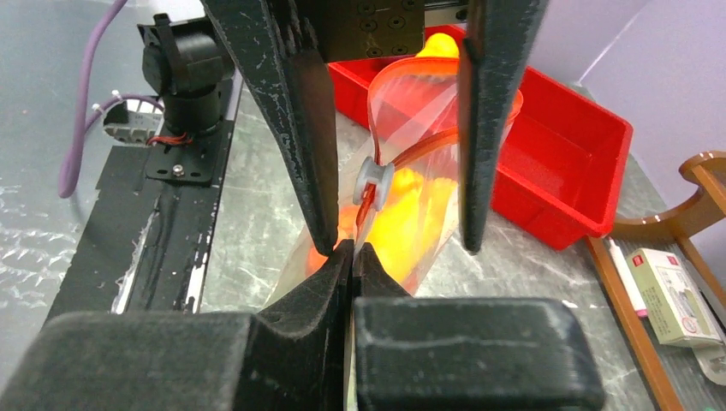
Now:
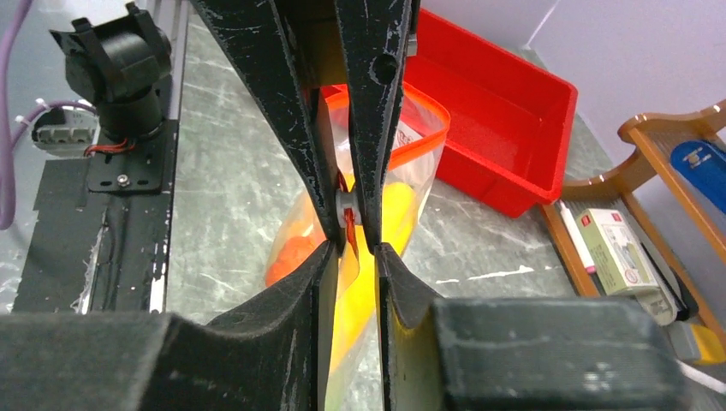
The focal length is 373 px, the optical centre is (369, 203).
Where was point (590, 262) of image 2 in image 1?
[641, 305]
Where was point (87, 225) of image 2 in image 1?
[141, 208]
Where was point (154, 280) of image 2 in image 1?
[195, 268]
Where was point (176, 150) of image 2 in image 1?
[229, 148]
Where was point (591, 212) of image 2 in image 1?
[644, 252]
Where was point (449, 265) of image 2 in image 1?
[488, 290]
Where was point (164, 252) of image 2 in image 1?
[207, 242]
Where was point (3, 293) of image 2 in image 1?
[58, 262]
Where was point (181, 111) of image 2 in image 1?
[238, 114]
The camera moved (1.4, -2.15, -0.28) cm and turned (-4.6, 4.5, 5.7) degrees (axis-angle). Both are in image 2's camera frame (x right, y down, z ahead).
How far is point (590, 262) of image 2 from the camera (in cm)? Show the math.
Same point in image 1: (641, 305)
Lens distortion: small
Corrected for the turn = (641, 305) rotated by (4.6, -4.5, -5.7) degrees = (601, 245)
Parallax in y = 245 - 262 = -17 px
Pixels from centre = 245 - 203 = 42 px
Depth = (focal length · move down - pixels from centre · move ahead) / parallax = (373 · (-2.15) - 42 · (-0.28)) / (-17) = (-801.95 - (-11.76)) / (-17) = -790.19 / (-17) = 46.5 cm
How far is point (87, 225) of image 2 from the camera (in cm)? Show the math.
Same point in image 1: (141, 208)
Lens distortion: small
Corrected for the turn = (141, 208) rotated by (4.6, -4.5, -5.7) degrees = (99, 203)
Parallax in y = 203 - 225 = -22 px
Pixels from centre = 203 - 203 = 0 px
Depth = (focal length · move down - pixels from centre · move ahead) / parallax = (373 · (-2.15) - 0 · (-0.28)) / (-22) = (-801.95 - 0) / (-22) = -801.95 / (-22) = 36.5 cm
